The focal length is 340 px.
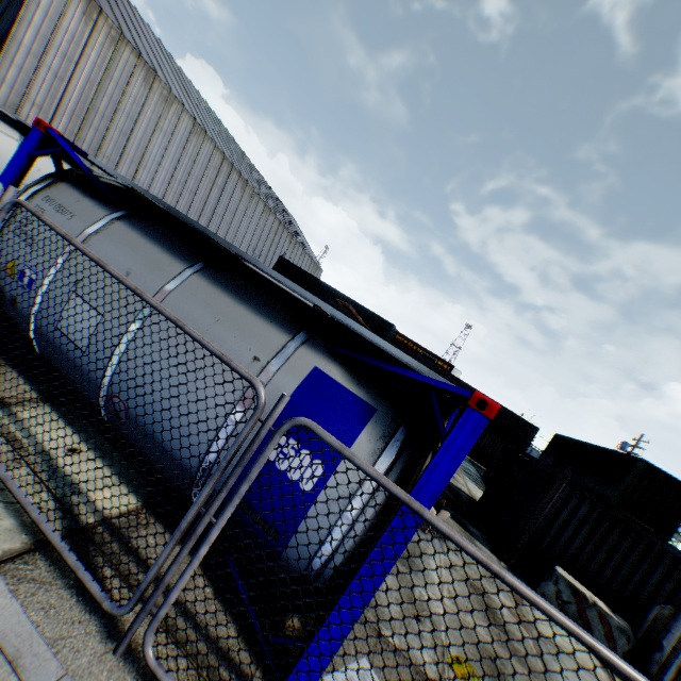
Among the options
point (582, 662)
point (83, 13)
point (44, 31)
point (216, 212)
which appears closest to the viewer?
point (582, 662)

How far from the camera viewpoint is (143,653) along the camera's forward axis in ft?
8.32

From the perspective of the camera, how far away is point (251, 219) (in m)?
39.7

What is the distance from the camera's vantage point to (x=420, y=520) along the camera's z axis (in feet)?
9.07

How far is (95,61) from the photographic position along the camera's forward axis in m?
21.1

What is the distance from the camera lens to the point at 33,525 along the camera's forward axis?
114 inches

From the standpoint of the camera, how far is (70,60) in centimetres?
2000

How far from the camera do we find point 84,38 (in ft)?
66.5

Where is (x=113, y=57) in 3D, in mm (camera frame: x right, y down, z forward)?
(-14553, -18098, 21812)

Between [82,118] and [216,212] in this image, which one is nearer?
[82,118]

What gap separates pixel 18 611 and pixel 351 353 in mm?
3095

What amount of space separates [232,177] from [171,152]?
7.65 m

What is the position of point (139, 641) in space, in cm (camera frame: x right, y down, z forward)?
(-153, 229, 260)

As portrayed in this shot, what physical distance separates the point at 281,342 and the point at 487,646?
589cm

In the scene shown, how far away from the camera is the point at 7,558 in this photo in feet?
8.45

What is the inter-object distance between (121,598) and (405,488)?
233 cm

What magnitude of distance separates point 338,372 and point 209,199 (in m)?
35.1

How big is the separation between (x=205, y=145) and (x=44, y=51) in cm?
1264

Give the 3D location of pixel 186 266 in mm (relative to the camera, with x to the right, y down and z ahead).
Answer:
(-1836, -883, 4066)

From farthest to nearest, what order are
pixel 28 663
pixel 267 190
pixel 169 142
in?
pixel 267 190 → pixel 169 142 → pixel 28 663

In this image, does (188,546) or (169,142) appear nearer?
(188,546)

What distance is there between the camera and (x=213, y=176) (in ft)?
107

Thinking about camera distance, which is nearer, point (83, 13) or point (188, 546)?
point (188, 546)
